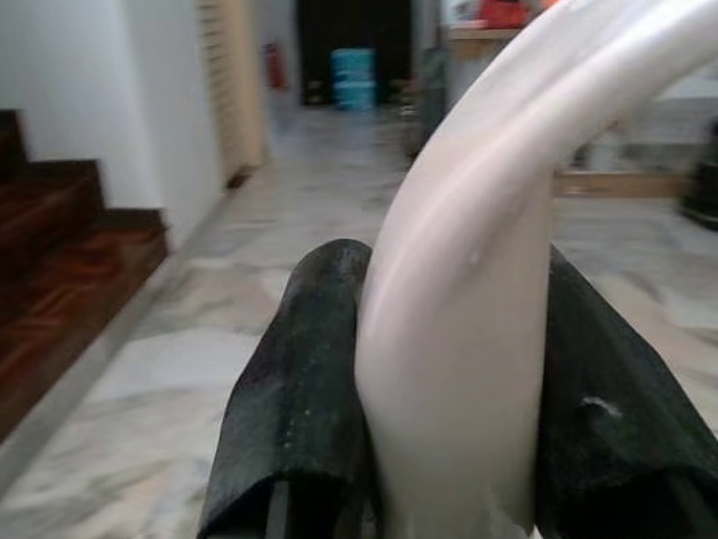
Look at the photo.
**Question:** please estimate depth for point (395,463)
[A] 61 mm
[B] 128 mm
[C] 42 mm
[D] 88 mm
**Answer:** [A]

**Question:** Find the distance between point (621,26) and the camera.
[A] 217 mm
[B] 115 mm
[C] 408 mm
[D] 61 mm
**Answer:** [D]

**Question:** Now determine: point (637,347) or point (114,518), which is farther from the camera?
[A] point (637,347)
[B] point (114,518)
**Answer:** [B]

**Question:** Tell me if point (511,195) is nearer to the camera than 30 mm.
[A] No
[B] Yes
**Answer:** [A]

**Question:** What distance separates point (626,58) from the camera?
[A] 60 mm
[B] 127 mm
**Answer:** [A]

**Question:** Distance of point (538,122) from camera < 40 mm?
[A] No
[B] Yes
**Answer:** [A]

